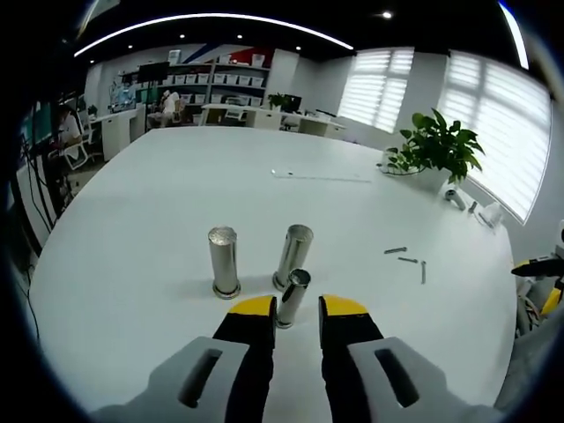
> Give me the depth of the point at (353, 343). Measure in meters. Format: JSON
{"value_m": 0.06}
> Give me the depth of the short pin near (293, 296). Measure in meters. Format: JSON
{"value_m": 0.11}
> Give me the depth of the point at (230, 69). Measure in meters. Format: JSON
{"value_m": 3.45}
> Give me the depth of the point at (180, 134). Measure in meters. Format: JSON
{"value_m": 0.57}
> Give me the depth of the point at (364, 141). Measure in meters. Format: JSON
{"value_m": 3.16}
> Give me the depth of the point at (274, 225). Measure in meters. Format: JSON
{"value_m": 0.24}
